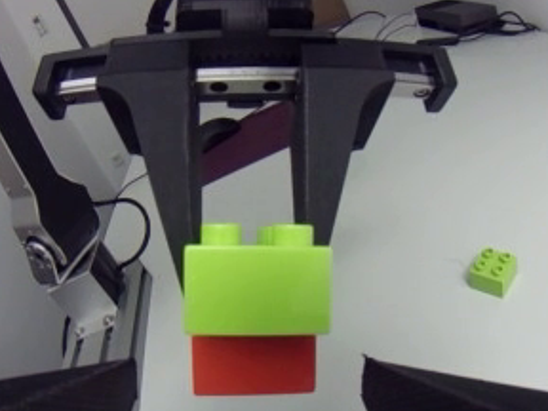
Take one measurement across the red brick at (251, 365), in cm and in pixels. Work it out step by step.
Actual size: about 3.1 cm
Edge pixels: (191, 366), (314, 364)
Size in pixels = sqrt((314 - 191)^2 + (366 - 364)^2) = 123 px
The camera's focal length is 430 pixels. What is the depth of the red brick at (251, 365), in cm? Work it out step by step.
Distance from the camera = focal length * actual size / size in pixels = 430 * 3.1 / 123 = 10.8 cm
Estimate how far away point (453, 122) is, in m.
0.54
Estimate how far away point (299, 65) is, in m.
0.15
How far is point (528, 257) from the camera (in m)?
0.32
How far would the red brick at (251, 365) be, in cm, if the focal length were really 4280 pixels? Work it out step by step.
Distance from the camera = focal length * actual size / size in pixels = 4280 * 3.1 / 123 = 107.9 cm
